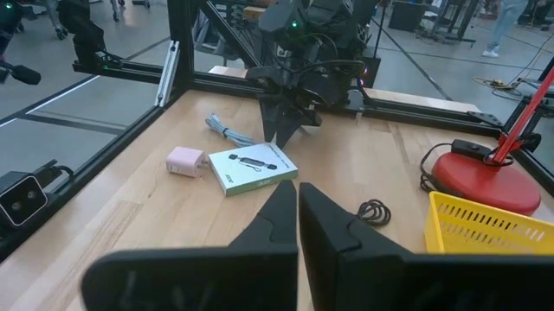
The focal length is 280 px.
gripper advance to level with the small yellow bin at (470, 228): 20.6 cm
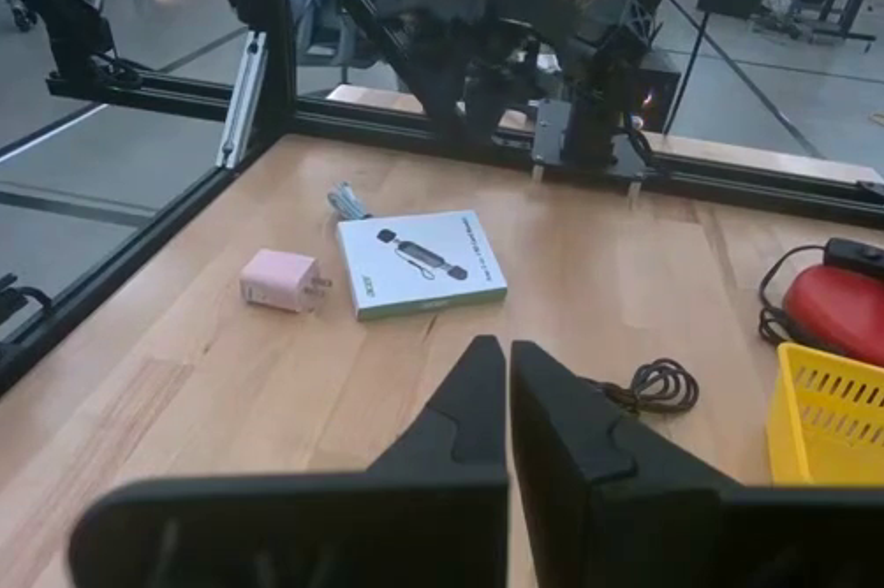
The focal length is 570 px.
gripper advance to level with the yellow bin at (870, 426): 20.8 cm
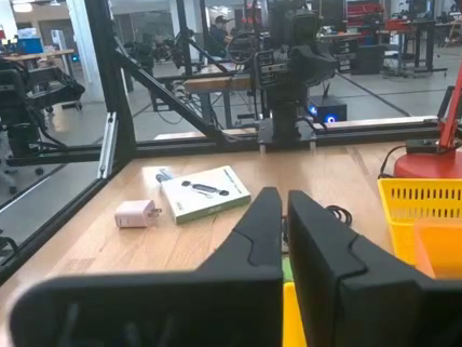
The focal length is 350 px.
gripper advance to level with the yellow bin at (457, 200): 28.7 cm
